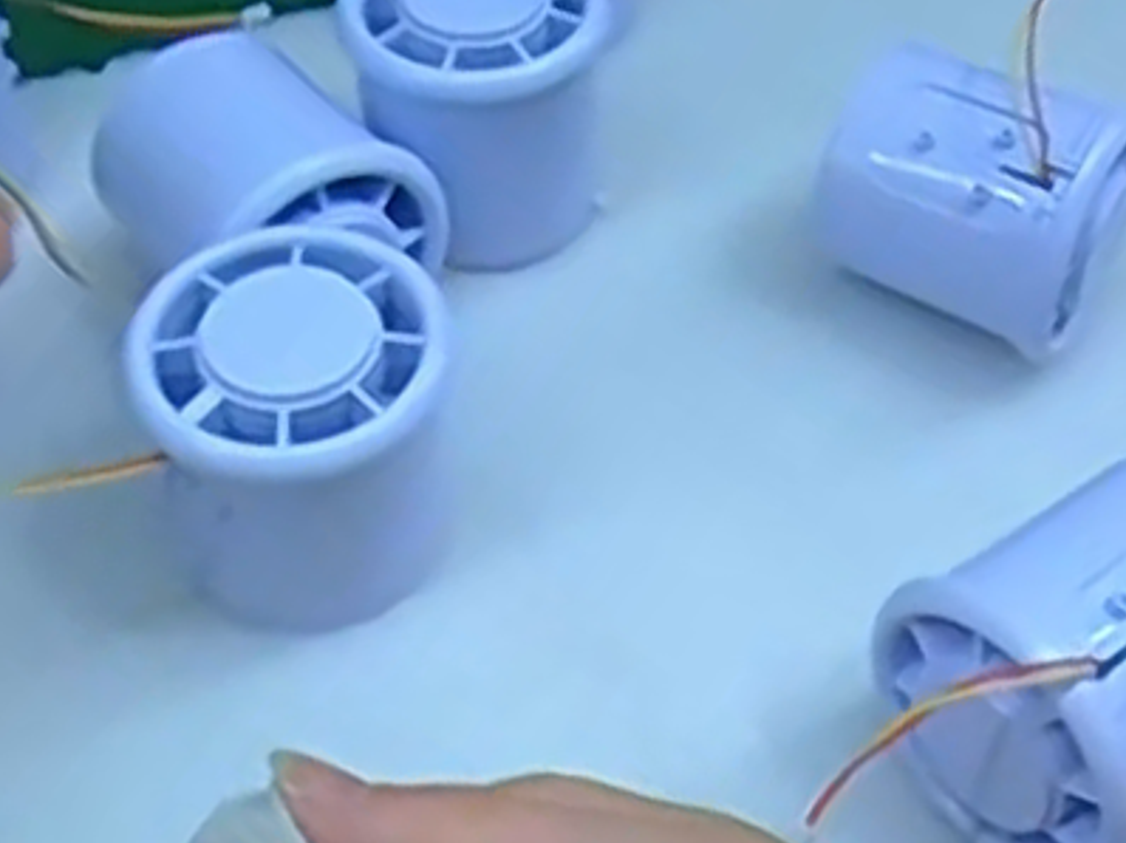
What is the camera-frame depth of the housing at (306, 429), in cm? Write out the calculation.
Edge pixels: (291, 227), (291, 632)
Actual span parallel to the image plane ≈ 7.5 cm
Span in the image = 632 − 227 = 405 px
Focal length ≈ 1780 px
Depth = focal length × actual span ÷ span in the image = 1780 × 7.5 ÷ 405 = 33.0 cm
